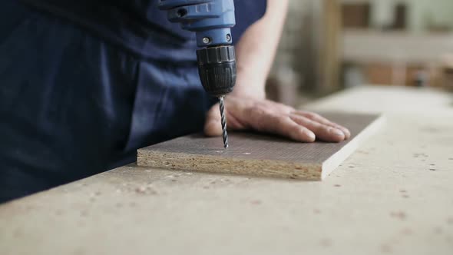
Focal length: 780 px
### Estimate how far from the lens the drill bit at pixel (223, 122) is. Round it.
Estimated at 85 centimeters.

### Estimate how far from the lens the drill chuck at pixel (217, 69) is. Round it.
Estimated at 80 centimeters.

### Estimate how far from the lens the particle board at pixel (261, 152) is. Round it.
Estimated at 82 centimeters.

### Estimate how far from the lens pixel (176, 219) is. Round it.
Estimated at 68 centimeters.

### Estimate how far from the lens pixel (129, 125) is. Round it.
Estimated at 99 centimeters.

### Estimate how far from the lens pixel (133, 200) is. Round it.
Estimated at 72 centimeters.

